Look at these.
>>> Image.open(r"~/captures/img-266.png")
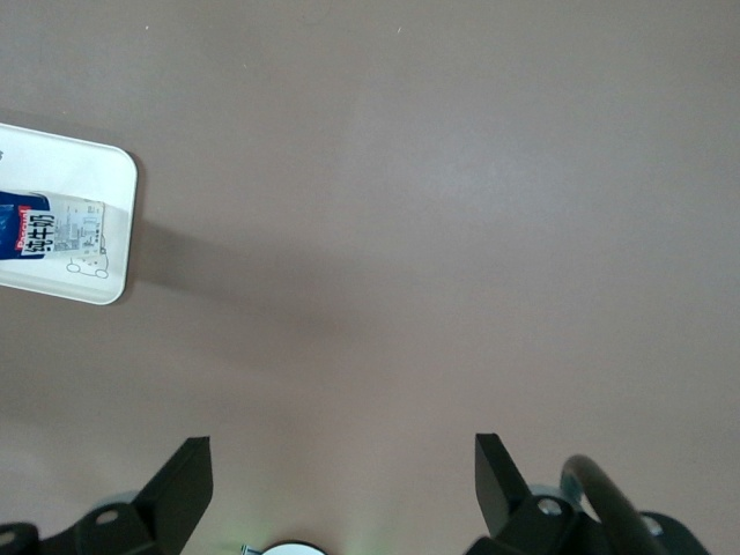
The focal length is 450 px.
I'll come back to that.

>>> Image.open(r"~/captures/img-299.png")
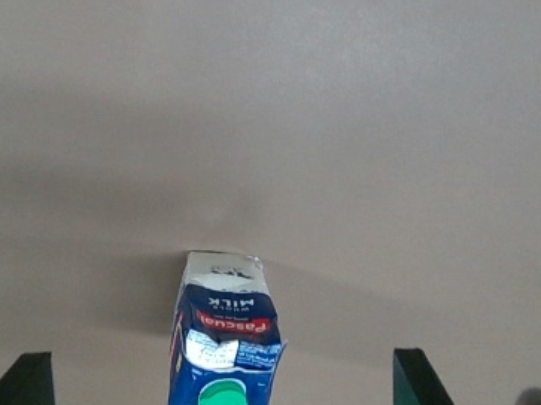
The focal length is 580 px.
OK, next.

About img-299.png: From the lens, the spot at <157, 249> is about 58.4cm away.
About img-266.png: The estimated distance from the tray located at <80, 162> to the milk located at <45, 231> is 15.0cm.
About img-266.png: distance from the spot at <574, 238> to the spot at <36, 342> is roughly 78.5cm
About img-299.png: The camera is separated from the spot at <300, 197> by 58.0cm.
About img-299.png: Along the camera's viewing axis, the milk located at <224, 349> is 39.3cm out.
